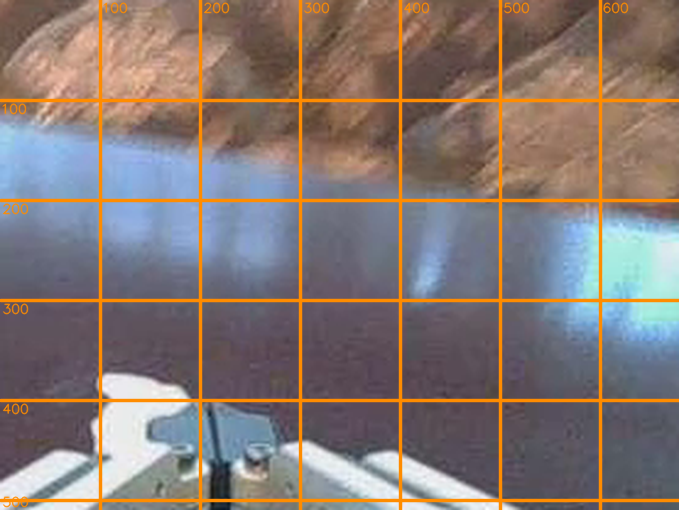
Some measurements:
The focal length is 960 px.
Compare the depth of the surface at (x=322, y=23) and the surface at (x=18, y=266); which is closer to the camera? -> surface at (x=18, y=266)
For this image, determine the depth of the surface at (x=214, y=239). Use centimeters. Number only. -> 47.0
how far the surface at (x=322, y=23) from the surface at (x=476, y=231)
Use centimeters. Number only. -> 109.3
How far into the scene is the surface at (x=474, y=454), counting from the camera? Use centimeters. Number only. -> 36.1
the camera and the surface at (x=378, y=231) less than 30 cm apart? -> No.
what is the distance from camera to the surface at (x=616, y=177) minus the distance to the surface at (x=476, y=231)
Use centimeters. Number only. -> 77.5
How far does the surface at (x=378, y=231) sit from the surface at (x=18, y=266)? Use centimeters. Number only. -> 18.2
